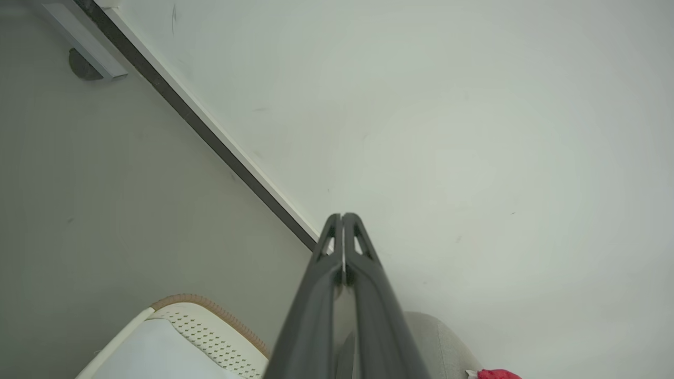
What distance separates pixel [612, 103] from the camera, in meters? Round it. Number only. 0.51
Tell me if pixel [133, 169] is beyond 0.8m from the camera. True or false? false
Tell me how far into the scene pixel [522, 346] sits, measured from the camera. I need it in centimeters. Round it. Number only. 99
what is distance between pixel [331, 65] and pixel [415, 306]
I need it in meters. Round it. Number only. 0.85
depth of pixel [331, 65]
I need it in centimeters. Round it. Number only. 55
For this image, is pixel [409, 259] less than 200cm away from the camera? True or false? true
